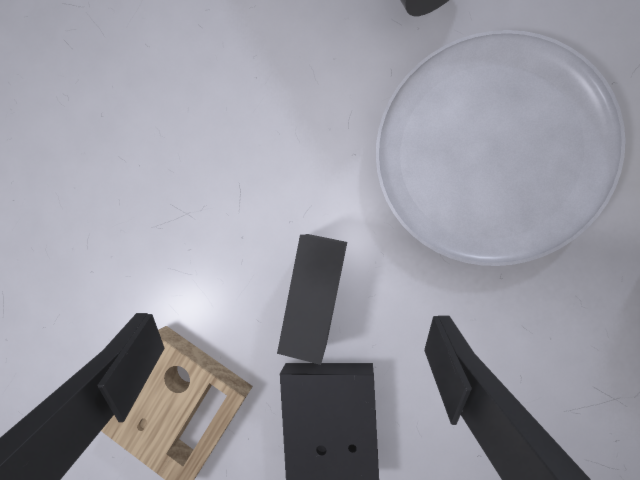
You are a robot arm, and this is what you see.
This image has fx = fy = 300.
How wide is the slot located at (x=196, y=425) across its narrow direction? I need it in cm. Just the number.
1.5
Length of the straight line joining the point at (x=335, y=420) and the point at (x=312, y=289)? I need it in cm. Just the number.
8.9
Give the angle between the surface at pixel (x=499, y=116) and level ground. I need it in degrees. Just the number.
0
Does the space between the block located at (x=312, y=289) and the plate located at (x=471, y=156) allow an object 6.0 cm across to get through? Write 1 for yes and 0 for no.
0
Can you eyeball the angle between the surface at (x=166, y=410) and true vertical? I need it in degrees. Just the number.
90
